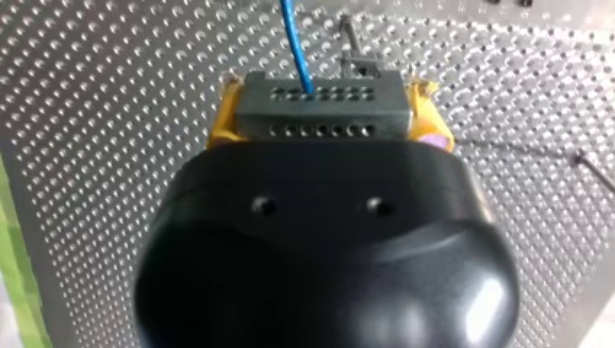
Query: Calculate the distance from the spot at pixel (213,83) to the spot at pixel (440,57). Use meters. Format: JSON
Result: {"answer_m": 0.227}
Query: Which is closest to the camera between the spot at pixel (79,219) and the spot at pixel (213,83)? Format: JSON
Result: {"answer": "spot at pixel (213,83)"}
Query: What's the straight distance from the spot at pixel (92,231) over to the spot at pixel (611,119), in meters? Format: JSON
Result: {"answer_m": 0.617}
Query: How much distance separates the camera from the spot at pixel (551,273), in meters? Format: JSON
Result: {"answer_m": 0.588}
